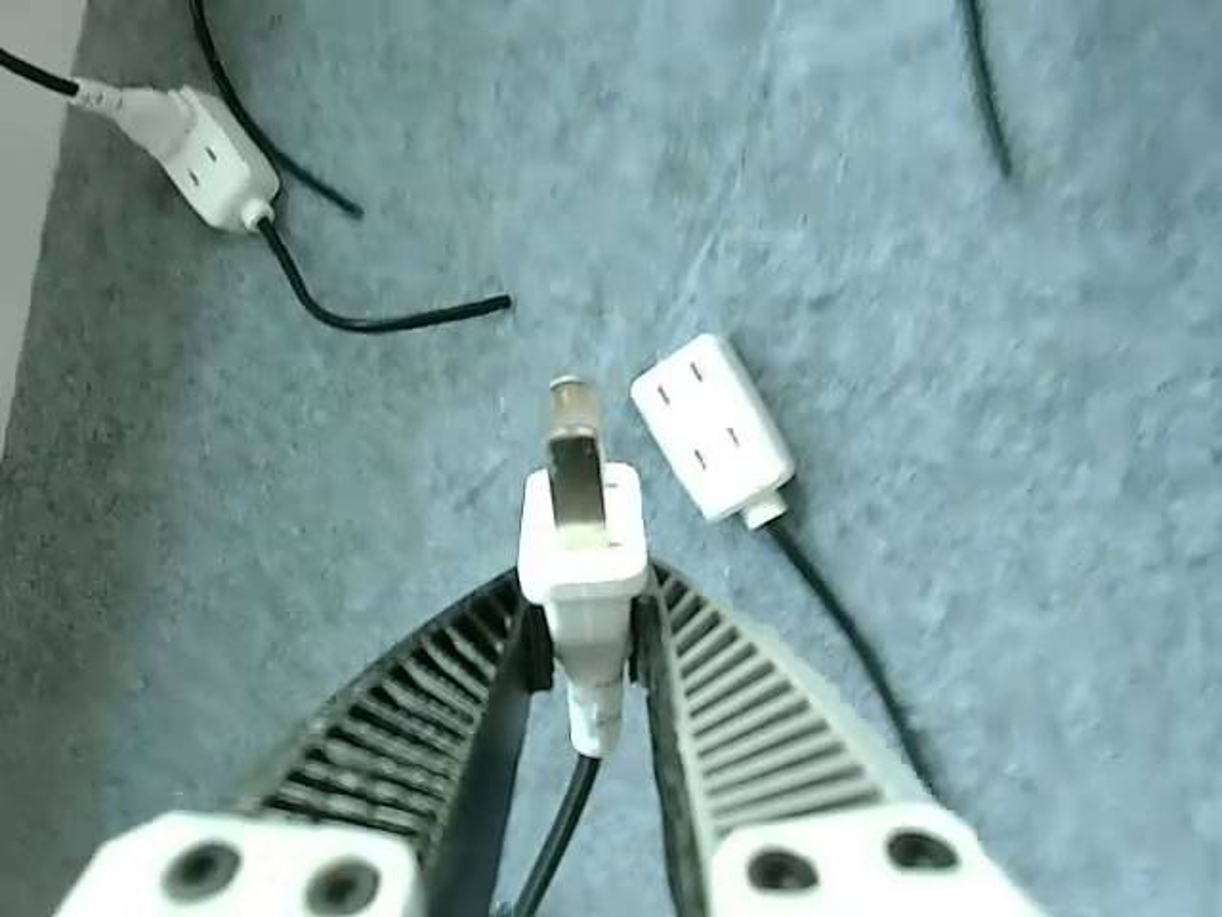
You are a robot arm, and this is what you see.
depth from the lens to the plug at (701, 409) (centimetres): 25
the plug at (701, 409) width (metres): 0.03
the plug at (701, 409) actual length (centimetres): 6
